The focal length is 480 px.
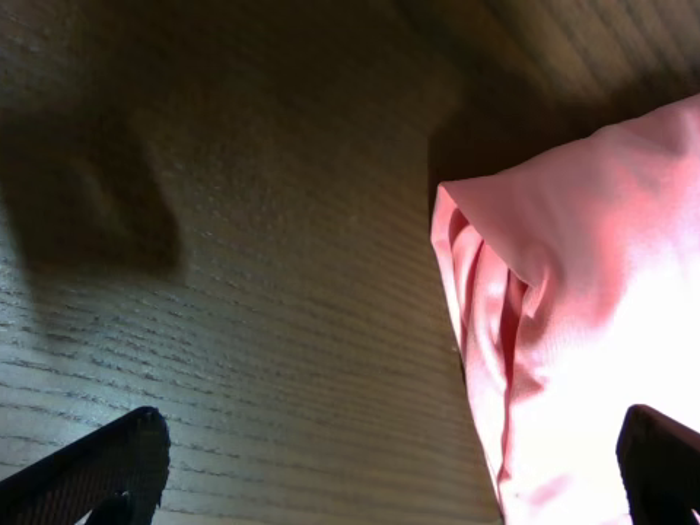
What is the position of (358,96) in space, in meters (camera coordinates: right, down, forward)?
(0.002, -0.045, 0.130)

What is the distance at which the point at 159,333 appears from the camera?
0.13m

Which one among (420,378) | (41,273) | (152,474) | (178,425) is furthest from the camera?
(420,378)

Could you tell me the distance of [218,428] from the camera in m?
0.14

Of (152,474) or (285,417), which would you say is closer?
(152,474)

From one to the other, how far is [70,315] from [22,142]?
0.135 feet

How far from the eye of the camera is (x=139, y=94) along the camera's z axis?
0.365ft

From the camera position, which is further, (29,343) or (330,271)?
(330,271)

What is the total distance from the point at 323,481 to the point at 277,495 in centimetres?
1.6

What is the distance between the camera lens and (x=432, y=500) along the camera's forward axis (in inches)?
7.52

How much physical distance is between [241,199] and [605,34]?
134mm

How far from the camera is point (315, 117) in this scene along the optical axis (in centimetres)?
12.8

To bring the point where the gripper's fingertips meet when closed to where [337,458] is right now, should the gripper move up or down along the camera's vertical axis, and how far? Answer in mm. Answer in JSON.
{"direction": "down", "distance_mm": 34}

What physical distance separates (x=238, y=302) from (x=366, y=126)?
6.1 cm

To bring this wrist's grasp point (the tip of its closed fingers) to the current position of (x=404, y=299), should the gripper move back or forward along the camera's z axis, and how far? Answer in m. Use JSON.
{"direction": "forward", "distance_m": 0.061}

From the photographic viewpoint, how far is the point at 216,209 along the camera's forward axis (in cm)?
12.5

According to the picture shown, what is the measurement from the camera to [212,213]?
0.12 metres

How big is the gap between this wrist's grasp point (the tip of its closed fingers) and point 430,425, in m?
0.09

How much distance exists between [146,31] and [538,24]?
11.3 centimetres

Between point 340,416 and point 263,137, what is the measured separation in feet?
0.31

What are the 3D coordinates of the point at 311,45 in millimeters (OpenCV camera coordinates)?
(-10, -55, 122)

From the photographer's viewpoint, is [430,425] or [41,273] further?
[430,425]

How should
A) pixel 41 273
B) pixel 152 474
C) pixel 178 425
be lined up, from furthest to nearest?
1. pixel 178 425
2. pixel 41 273
3. pixel 152 474

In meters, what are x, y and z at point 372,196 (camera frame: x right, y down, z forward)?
(0.007, -0.020, 0.141)

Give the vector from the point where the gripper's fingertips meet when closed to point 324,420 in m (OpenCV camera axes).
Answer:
(-0.014, 0.019, 0.063)

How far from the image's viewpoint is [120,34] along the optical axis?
10.7 centimetres

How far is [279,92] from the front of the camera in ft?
0.40
